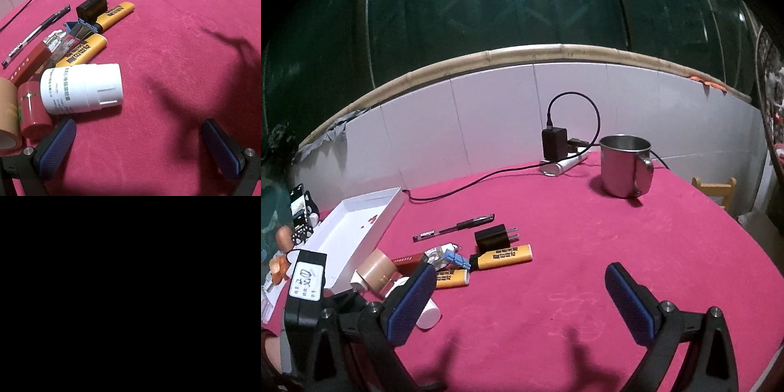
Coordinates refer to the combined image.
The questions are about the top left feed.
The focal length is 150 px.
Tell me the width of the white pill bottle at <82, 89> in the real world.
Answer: Around 1.4 inches.
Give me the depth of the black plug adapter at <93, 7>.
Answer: Around 7.0 inches.
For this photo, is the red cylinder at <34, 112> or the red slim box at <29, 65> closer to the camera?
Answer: The red cylinder.
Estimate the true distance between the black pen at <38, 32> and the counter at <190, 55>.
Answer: Around 8.3 inches.
